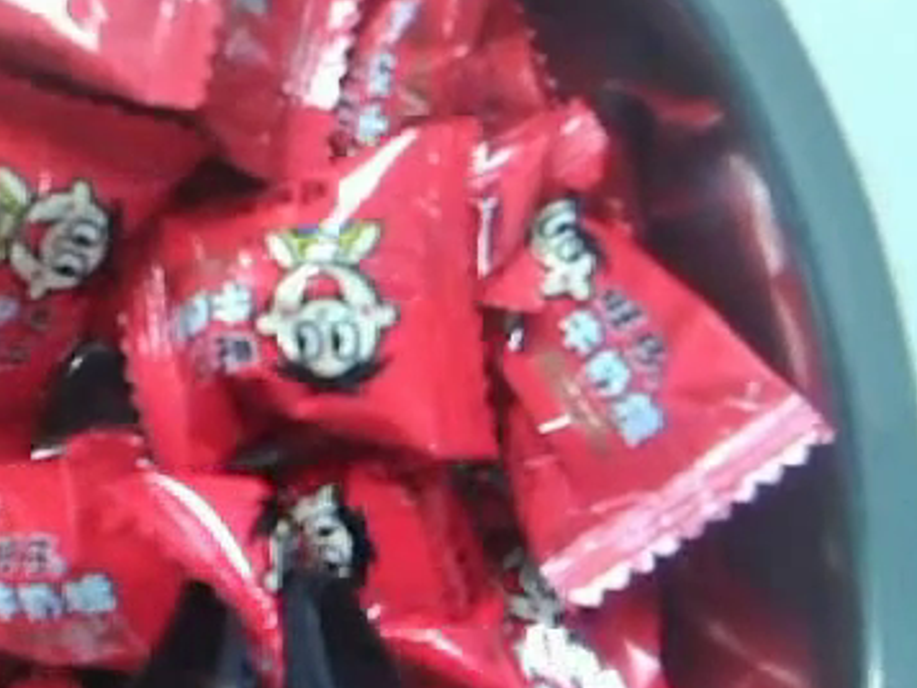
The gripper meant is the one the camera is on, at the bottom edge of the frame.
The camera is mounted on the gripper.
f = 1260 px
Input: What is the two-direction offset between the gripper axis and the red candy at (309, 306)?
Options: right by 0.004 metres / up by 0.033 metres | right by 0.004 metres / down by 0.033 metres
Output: right by 0.004 metres / up by 0.033 metres
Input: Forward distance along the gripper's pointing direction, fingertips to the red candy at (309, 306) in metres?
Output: 0.009 metres
